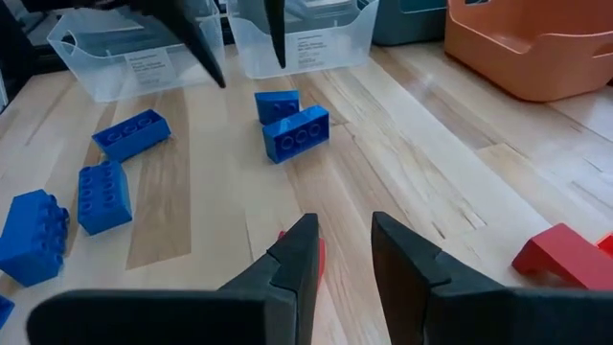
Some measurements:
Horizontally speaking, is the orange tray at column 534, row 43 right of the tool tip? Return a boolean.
true
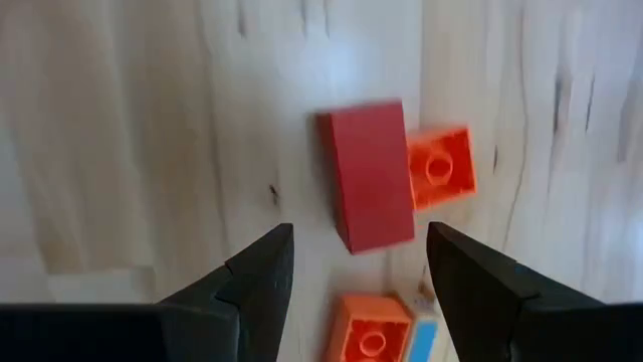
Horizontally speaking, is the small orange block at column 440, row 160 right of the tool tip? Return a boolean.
true
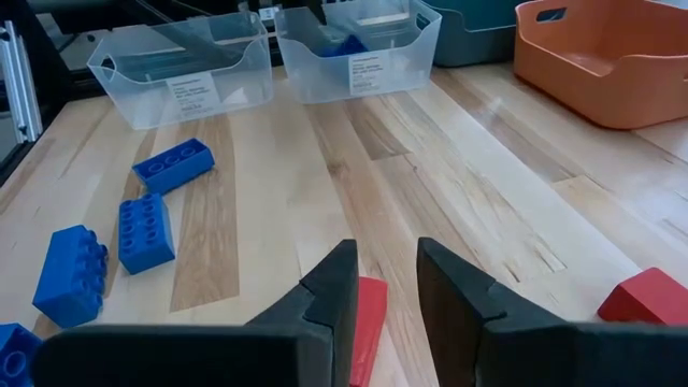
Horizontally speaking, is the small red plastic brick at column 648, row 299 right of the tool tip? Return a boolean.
true
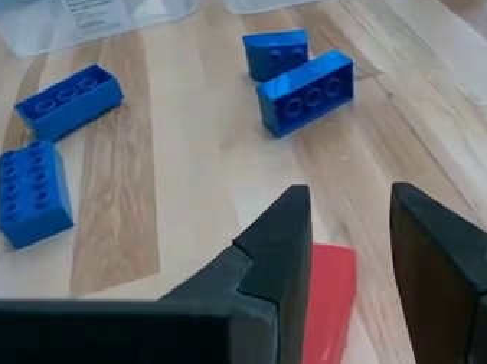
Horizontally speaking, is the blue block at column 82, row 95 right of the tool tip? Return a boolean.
false
